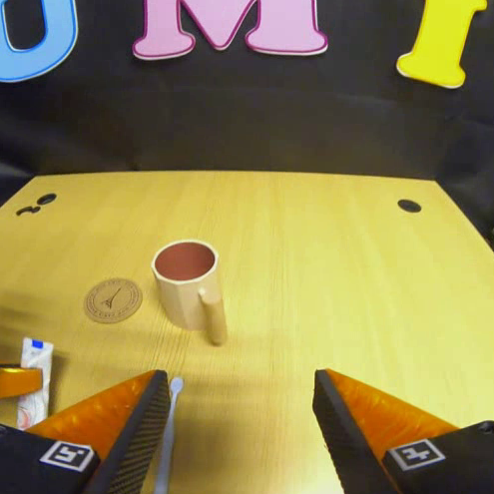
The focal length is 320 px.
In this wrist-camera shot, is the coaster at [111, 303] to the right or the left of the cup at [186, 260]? left
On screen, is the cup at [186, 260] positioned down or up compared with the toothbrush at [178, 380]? up
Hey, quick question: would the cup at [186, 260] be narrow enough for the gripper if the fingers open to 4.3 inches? yes
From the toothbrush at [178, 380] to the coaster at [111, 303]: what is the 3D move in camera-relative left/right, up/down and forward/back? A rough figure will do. left 4 inches / up 3 inches / forward 4 inches
